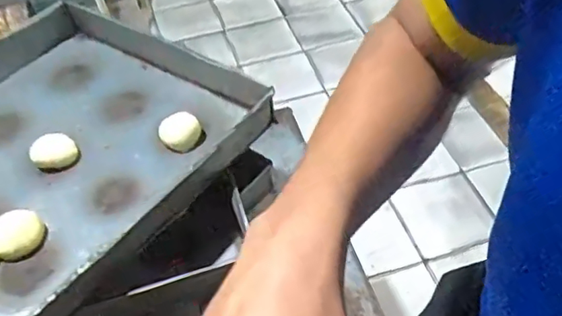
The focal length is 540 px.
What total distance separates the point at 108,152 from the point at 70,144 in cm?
5.0

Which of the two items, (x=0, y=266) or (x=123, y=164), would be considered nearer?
(x=0, y=266)

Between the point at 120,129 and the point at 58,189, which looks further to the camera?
the point at 120,129

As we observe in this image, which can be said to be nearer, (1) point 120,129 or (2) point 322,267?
(2) point 322,267

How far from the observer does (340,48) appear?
2.78 meters

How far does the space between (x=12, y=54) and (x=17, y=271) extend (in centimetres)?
45.3

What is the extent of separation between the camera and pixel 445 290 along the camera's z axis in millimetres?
655

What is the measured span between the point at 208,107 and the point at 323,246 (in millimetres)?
580

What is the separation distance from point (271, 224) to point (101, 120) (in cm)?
59.5

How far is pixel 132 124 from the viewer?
0.81m

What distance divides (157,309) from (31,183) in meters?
0.27

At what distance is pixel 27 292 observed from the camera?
0.61 meters

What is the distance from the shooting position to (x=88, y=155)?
763 mm

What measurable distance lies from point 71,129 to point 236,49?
7.023ft

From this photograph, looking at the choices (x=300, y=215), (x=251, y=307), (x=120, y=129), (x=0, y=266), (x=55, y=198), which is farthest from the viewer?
(x=120, y=129)

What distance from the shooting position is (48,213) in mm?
690

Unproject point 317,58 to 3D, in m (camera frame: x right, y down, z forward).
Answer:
(0.179, -0.485, 2.716)

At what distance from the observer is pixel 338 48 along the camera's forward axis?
2780 mm

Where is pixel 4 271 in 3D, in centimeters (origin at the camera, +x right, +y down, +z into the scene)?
(-33.0, 13.6, 63.1)

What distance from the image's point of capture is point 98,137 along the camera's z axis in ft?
2.60

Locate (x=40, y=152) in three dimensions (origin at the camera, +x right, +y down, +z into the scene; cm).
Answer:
(-32.8, -0.6, 73.9)

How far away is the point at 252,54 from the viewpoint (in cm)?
291.6

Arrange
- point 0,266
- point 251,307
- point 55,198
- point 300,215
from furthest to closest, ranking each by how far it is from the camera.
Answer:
point 55,198
point 0,266
point 300,215
point 251,307
